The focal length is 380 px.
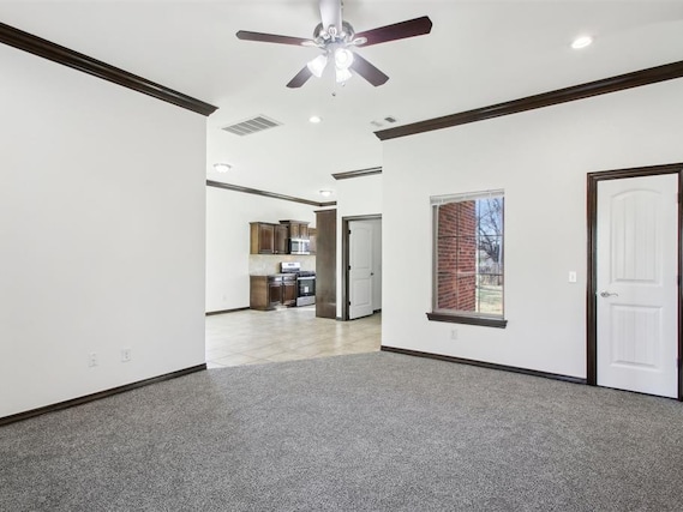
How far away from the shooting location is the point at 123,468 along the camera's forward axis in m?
2.25

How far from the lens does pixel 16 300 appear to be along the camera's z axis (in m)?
2.85

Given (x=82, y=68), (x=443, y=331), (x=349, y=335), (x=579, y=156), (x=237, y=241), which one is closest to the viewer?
(x=82, y=68)

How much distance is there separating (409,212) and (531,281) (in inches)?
63.4

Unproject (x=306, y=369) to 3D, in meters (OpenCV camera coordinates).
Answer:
(-0.39, 1.26, 4.23)

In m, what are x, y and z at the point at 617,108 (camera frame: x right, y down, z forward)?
(2.58, -1.38, 3.64)

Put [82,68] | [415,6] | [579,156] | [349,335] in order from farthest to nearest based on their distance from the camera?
1. [349,335]
2. [579,156]
3. [82,68]
4. [415,6]

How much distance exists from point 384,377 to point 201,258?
7.75 feet

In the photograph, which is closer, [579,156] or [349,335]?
[579,156]

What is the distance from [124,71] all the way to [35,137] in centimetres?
97

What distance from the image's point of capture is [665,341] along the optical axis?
3.42 meters

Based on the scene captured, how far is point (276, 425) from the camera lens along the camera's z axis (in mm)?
2827

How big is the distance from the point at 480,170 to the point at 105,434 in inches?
169

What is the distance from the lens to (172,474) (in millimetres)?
2181

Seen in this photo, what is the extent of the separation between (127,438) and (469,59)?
3.94m

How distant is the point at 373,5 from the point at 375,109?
1.77 meters

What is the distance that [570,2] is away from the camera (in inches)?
101

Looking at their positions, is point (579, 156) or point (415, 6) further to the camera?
point (579, 156)

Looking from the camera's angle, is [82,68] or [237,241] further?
[237,241]

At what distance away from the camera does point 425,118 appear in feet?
15.2

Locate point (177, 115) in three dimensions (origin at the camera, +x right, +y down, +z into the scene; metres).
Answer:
(-1.71, -1.46, 3.96)

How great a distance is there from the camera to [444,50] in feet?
10.3

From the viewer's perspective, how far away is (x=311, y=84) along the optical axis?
3.70 meters
